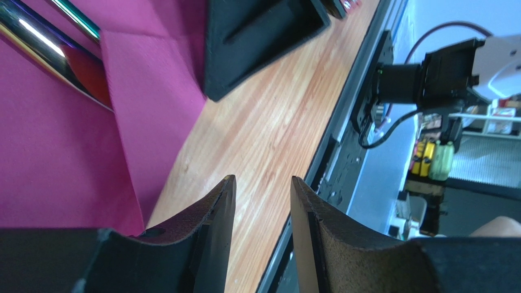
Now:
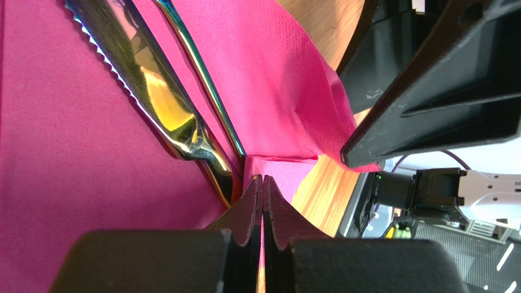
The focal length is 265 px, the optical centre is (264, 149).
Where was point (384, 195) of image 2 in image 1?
[387, 92]
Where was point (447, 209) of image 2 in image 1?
[460, 93]
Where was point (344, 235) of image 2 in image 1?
[338, 139]
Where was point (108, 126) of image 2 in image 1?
out of view
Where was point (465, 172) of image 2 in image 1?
[483, 42]
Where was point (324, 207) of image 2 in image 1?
[290, 104]
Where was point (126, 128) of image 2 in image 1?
out of view
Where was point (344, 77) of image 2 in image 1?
out of view
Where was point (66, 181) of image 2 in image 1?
out of view
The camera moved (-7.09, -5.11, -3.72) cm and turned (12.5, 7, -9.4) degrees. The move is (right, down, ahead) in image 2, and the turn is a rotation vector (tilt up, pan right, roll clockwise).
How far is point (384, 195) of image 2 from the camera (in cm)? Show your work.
Match in image 1: (387, 92)
Lens distortion: small
Without the rotation = (387, 92) rotated by (-12.5, -7, 9.4) degrees = (351, 169)
Shift in x = 351 - 384 = -33 px
Pixels from centre = 351 - 264 = 87 px
Depth = (focal length × move right - pixels from centre × move ahead) / shift = (265 × (-7.09) - 87 × (-3.72)) / (-33) = (-1878.85 - (-323.64)) / (-33) = -1555.21 / (-33) = 47.1 cm
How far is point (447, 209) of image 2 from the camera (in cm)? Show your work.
Match in image 1: (460, 93)
Lens distortion: small
Without the rotation = (460, 93) rotated by (-12.5, -7, 9.4) degrees = (414, 181)
Shift in x = 414 - 447 = -33 px
Pixels from centre = 414 - 264 = 150 px
Depth = (focal length × move right - pixels from centre × move ahead) / shift = (265 × (-7.09) - 150 × (-3.72)) / (-33) = (-1878.85 - (-558)) / (-33) = -1320.85 / (-33) = 40.0 cm
